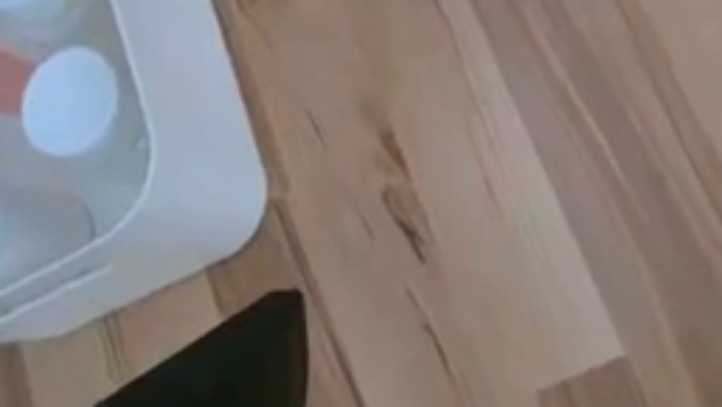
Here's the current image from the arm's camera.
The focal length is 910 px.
Which sits further from the lens, pixel (535, 371) or pixel (63, 394)? Answer in a sentence.
Of the pair pixel (63, 394) and pixel (535, 371), the one farther out is pixel (63, 394).
From the camera, how far is pixel (186, 124) (centimeters)? Answer in a sentence.
From the viewpoint of this photo, pixel (186, 124) is 29.9 centimeters away.
Let me know the depth of pixel (220, 203). Answer in centimeters. Answer in a sentence.
The range from the camera to pixel (220, 203) is 31.1 centimeters.
Determine whether pixel (12, 29) is positioned at a distance of less than 80 centimeters from the camera.
yes
Estimate the true distance between pixel (63, 394) and pixel (186, 124). Answer in centimeters. Answer in a sentence.
The direct distance between pixel (63, 394) and pixel (186, 124) works out to 13.5 centimeters.
Tell me how far into the scene pixel (417, 138) sits, measured from the camera. Answer in centimeters. Answer in a sentence.
Relative to the camera, pixel (417, 138) sits at a depth of 32.5 centimeters.
From where this photo was taken, how far away is pixel (507, 223) (centimeters)? Answer in a sentence.
In this image, the depth of pixel (507, 223) is roughly 30.6 centimeters.
